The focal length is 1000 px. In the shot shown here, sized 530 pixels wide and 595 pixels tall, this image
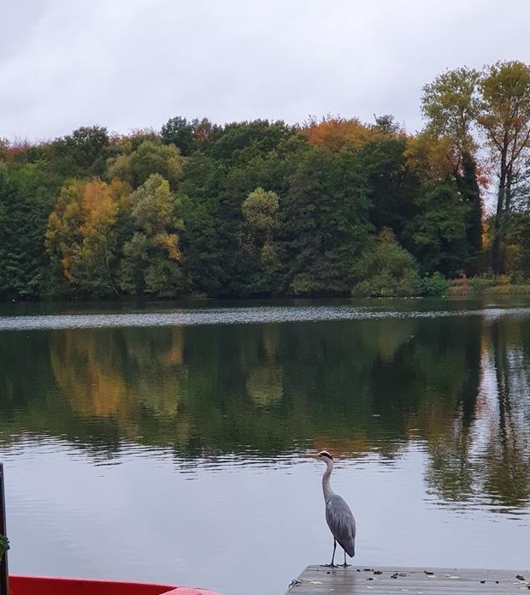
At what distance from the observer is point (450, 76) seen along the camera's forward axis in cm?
6588

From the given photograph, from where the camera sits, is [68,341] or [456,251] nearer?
[68,341]

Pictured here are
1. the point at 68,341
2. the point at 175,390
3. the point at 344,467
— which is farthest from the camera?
the point at 68,341

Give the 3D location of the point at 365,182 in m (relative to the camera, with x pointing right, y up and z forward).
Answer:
(6.82, 7.78, 68.13)

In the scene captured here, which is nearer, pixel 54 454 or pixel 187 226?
pixel 54 454

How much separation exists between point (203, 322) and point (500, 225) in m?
25.7

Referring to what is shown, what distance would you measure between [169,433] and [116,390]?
6484 mm

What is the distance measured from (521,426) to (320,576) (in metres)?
9.79

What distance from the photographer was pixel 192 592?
5.53 m

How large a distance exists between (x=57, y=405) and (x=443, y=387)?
27.3ft

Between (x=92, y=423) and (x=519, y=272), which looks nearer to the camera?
(x=92, y=423)

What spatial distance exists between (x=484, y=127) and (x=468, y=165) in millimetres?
2850

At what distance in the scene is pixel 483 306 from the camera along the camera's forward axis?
2009 inches

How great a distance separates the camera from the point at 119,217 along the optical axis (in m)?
69.0

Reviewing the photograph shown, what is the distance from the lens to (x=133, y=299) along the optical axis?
72.9 meters

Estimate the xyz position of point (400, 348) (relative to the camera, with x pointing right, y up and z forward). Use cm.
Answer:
(412, -156, 3051)

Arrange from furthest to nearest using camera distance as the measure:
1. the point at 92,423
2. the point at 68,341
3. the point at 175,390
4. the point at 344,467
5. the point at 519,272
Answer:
the point at 519,272
the point at 68,341
the point at 175,390
the point at 92,423
the point at 344,467

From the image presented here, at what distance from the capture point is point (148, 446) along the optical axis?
15976 mm

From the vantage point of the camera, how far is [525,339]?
3161cm

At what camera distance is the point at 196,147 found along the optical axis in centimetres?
7913

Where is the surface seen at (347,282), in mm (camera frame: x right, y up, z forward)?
(5631, 1050, 68438)

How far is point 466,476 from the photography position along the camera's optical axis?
12.9 meters

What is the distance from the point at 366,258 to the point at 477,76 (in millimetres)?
13949
